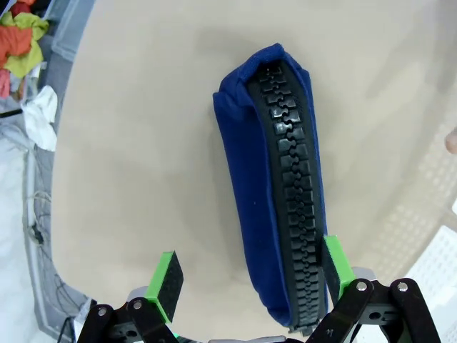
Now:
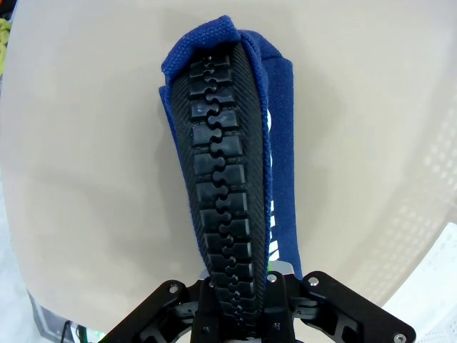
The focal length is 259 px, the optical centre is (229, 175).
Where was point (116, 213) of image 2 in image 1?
[162, 190]
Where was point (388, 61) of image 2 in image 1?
[389, 84]
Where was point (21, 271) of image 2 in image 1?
[52, 243]
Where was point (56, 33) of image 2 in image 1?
[129, 36]
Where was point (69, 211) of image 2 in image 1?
[118, 186]
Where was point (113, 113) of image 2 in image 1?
[173, 107]
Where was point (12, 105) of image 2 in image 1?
[79, 90]
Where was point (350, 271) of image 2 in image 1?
[353, 261]
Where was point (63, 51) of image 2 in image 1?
[135, 51]
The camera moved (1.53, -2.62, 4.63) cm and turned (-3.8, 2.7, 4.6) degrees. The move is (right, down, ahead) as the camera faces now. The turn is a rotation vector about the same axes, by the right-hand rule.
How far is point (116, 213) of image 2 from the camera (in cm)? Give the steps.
Match in image 1: (162, 190)
Lens distortion: too large to triangulate
Depth ≈ 19.1 cm
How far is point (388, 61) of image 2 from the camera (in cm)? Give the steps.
Match in image 1: (389, 84)
Lens distortion: too large to triangulate
Depth ≈ 14.3 cm
